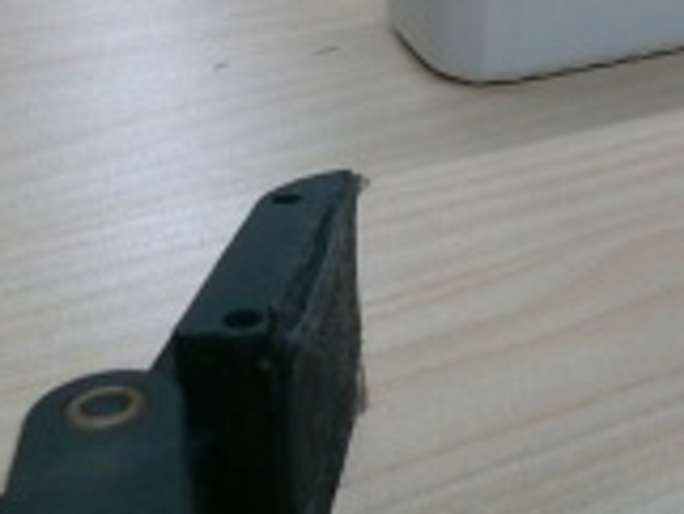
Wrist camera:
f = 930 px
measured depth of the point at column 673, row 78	26.7 cm
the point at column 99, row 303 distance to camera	20.1 cm
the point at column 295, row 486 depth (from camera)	7.7 cm
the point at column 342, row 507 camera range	15.7 cm
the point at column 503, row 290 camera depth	19.5 cm
